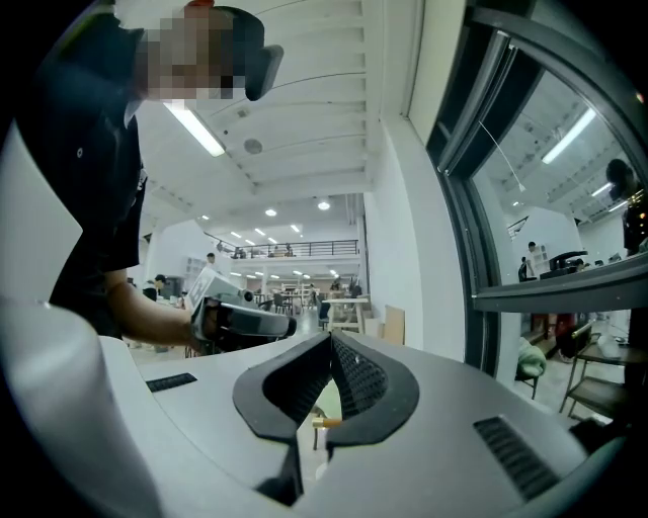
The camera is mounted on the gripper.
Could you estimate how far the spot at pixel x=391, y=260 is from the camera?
1.35 m
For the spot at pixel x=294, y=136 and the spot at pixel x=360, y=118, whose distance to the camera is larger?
The spot at pixel x=294, y=136
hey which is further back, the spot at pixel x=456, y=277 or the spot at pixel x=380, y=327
The spot at pixel x=380, y=327
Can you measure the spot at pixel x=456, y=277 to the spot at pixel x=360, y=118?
1.80 m
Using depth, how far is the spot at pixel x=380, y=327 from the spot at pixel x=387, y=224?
1.20 m
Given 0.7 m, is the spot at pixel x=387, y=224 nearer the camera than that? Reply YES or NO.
NO
